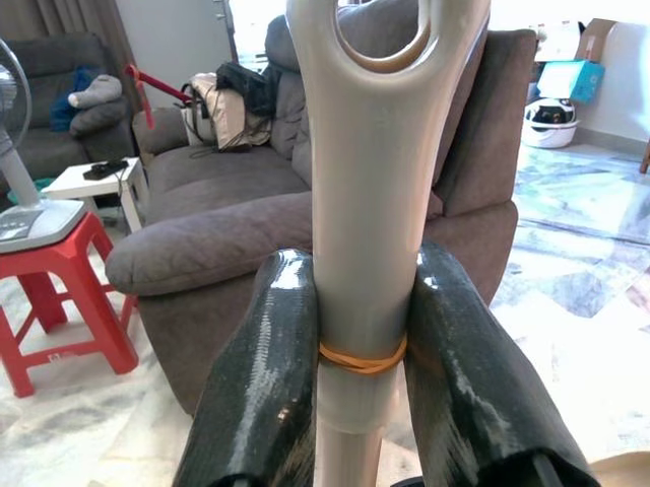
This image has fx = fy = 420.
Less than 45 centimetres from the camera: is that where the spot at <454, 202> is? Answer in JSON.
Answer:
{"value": false}
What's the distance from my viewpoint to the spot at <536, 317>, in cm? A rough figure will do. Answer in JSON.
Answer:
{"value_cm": 123}
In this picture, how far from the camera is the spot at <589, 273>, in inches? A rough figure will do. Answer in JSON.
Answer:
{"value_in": 55}
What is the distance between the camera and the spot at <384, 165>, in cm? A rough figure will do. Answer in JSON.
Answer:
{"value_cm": 6}
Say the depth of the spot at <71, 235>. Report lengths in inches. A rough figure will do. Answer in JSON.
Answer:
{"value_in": 42}
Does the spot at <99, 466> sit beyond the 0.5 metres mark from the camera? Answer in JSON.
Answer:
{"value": true}
